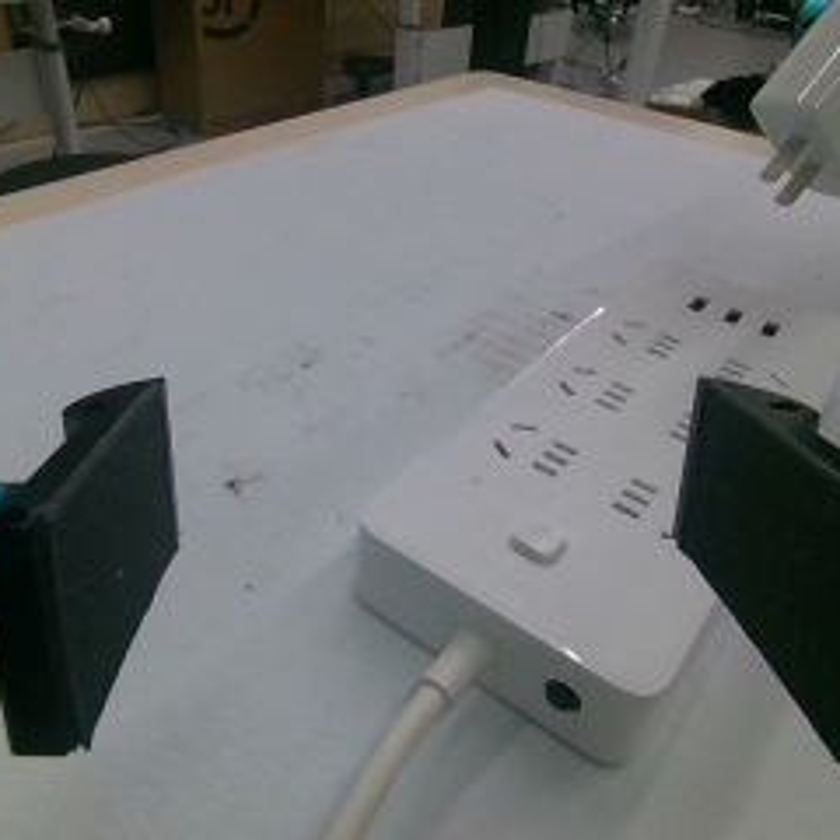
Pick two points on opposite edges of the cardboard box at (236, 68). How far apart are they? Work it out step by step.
Physical span: about 57.5 cm
Edge pixels: (159, 68), (323, 68)
Apparent span = 323 - 159 = 164 px
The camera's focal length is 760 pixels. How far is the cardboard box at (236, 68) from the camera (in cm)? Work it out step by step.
Distance from the camera = focal length * physical span / apparent span = 760 * 57.5 / 164 = 266.5 cm
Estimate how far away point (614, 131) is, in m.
0.581
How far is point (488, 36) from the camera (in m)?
1.442
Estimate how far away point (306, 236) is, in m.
0.411
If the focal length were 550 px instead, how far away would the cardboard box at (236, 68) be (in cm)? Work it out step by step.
Distance from the camera = focal length * physical span / apparent span = 550 * 57.5 / 164 = 192.8 cm
